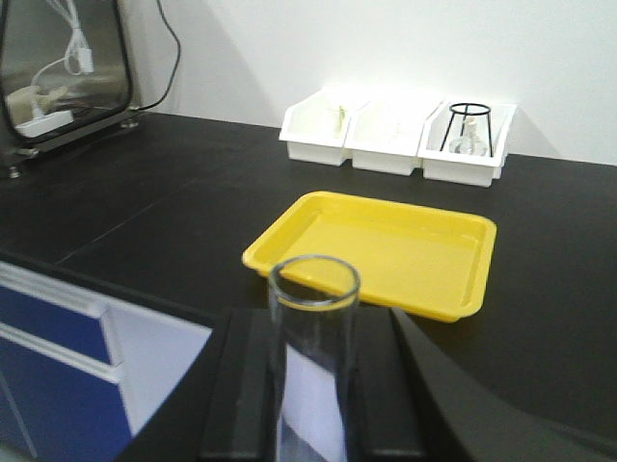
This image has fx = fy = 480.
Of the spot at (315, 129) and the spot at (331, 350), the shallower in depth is the spot at (331, 350).
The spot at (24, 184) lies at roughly 105 cm from the camera.
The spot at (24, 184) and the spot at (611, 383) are 111 cm apart.
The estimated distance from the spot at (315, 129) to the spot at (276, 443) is 115 cm.
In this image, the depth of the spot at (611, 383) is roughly 51 cm.
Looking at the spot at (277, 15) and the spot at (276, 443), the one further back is the spot at (277, 15).
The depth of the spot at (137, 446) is 7 cm.
